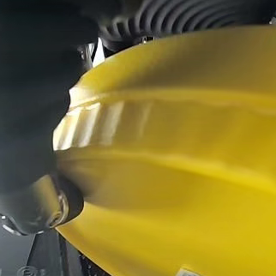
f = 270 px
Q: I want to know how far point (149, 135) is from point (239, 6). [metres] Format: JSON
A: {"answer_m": 0.040}
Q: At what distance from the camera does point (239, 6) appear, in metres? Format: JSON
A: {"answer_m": 0.069}
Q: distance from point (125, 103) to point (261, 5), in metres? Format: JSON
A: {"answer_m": 0.043}
